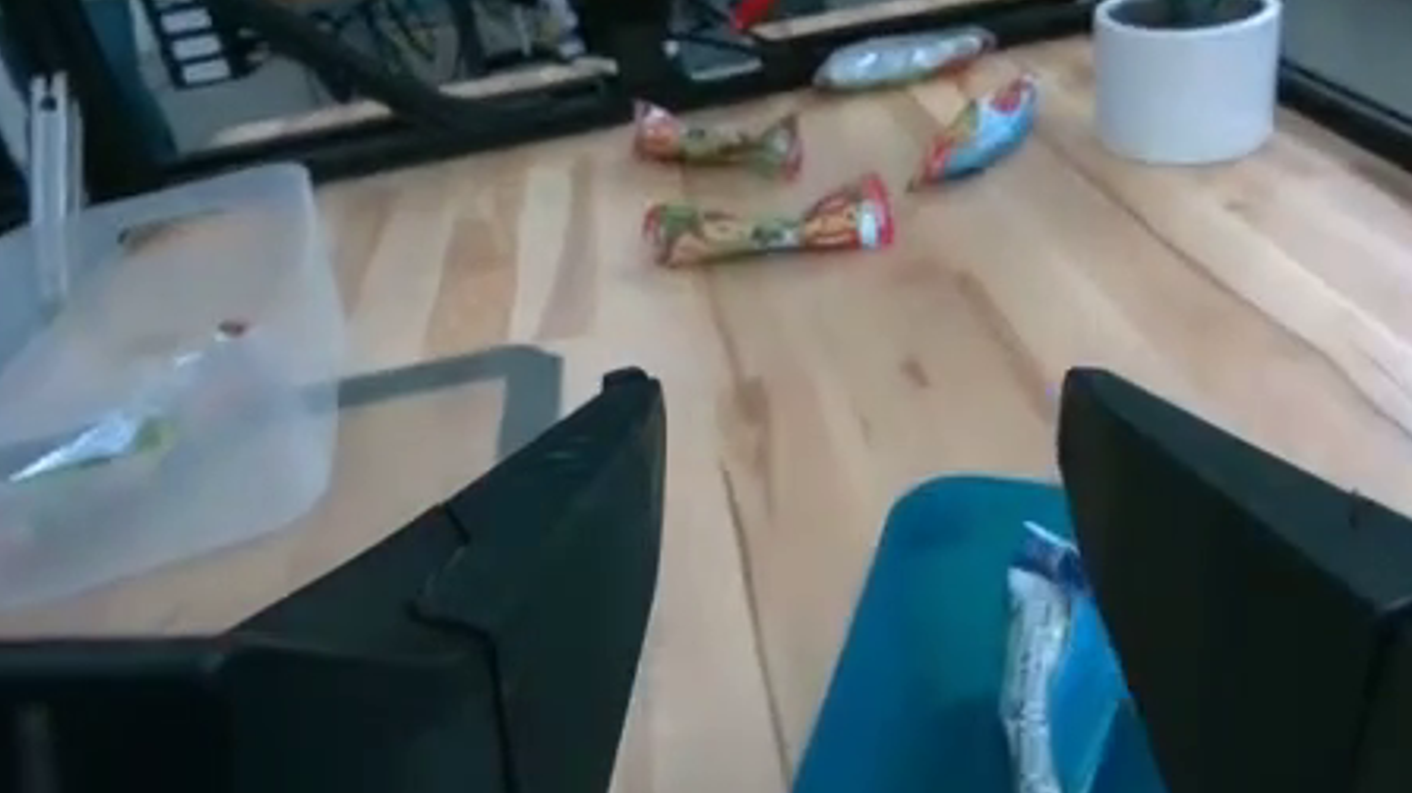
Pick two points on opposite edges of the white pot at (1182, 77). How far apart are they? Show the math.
True size ≈ 8.9 cm
Opposite edges: (1097, 74), (1274, 74)
Size in the image = 1274 − 1097 = 177 px
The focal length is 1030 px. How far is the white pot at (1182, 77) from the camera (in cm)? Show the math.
Depth = focal length × true size ÷ size in the image = 1030 × 8.9 ÷ 177 = 51.8 cm
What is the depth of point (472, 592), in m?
0.06
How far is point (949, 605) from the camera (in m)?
0.27
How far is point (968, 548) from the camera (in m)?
0.26
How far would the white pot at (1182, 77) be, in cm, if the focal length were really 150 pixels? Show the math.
Depth = focal length × true size ÷ size in the image = 150 × 8.9 ÷ 177 = 7.5 cm
